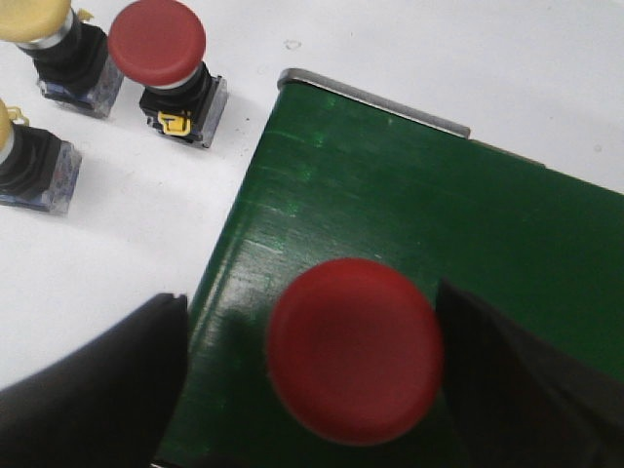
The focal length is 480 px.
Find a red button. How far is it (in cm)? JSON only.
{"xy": [354, 343], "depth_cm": 10.7}
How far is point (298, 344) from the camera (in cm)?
10.6
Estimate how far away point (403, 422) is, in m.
0.104
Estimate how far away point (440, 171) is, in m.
0.189
